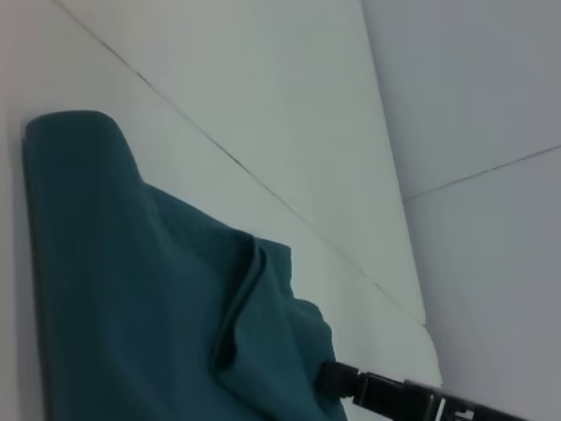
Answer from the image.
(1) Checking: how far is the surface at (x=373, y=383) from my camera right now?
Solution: Somewhere near 49.5 centimeters.
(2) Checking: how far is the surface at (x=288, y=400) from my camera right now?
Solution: Somewhere near 41.5 centimeters.
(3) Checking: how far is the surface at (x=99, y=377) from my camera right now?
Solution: Somewhere near 31.3 centimeters.
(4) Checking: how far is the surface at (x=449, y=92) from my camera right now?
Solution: Somewhere near 107.9 centimeters.
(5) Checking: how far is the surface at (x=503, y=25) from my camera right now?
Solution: Somewhere near 107.6 centimeters.
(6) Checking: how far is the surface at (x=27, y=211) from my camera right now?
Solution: Somewhere near 34.1 centimeters.
